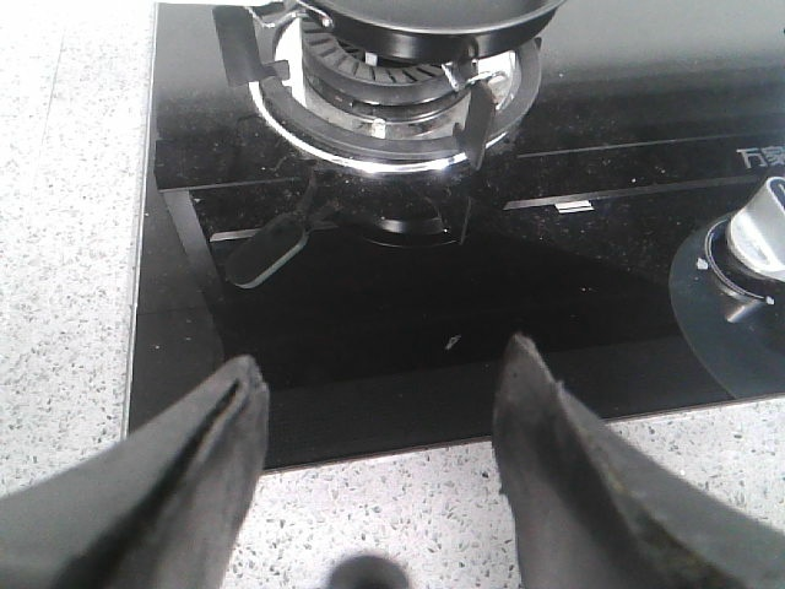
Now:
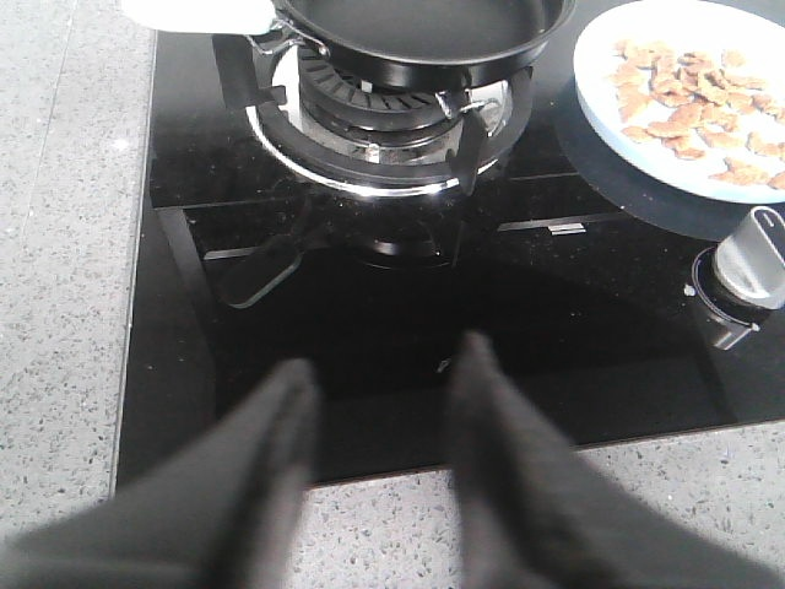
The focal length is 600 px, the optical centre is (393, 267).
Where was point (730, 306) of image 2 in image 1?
[744, 279]
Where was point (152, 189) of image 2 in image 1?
[156, 168]
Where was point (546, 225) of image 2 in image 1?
[554, 202]
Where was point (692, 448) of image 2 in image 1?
[705, 423]
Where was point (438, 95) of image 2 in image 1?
[444, 66]
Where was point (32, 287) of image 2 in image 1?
[37, 268]
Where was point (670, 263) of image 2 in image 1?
[682, 236]
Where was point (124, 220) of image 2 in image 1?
[128, 199]
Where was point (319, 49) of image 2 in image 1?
[322, 21]
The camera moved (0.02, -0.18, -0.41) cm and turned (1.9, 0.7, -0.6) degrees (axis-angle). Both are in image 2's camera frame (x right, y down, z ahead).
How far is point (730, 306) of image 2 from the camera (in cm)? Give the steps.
Match in image 1: (744, 279)
Lens distortion: small
Corrected for the turn = (744, 279) rotated by (-1.9, -0.7, 0.6) degrees = (734, 302)
Shift in x = 734 − 730 = 4 px, too small to triangulate
Depth ≈ 31.3 cm
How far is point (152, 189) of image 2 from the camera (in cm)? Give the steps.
Match in image 1: (156, 168)
Lens distortion: small
Corrected for the turn = (156, 168) rotated by (-1.9, -0.7, 0.6) degrees = (150, 185)
Shift in y = 185 − 189 = -4 px, too small to triangulate
Depth ≈ 34.2 cm
